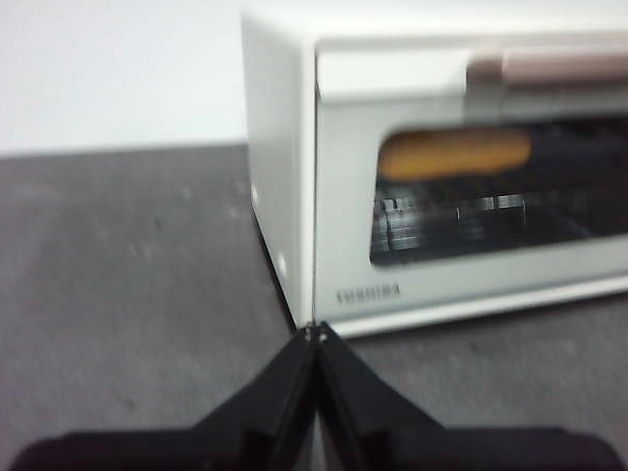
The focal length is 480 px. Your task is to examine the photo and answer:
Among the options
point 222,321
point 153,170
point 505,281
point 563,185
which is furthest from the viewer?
point 153,170

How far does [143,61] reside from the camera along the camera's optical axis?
0.66 m

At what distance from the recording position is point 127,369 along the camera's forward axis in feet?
1.01

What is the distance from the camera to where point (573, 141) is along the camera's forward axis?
0.27 m

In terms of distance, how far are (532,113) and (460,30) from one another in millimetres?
65

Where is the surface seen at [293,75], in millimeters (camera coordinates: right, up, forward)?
(-10, 76, 227)

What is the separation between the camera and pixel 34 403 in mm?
282

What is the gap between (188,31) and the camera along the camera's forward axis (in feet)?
2.14

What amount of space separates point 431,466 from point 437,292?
0.845 ft

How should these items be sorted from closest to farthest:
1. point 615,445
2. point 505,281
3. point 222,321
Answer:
1. point 615,445
2. point 505,281
3. point 222,321

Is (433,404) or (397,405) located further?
(433,404)

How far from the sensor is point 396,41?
0.22 meters

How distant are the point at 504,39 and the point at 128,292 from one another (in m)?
0.32

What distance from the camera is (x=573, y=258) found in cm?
31.7

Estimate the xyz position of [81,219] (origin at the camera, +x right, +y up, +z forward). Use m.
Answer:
(-0.239, 0.016, 0.494)

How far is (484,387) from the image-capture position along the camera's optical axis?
29.4 centimetres

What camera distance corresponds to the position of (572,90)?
0.25 meters

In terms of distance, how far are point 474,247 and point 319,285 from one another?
0.324 ft

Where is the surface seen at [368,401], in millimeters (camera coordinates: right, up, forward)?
(10, -30, 86)

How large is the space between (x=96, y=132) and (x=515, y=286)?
0.61 m

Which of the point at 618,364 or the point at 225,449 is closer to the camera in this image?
the point at 225,449

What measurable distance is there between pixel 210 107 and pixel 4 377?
1.617 feet

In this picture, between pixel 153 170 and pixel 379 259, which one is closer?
pixel 379 259
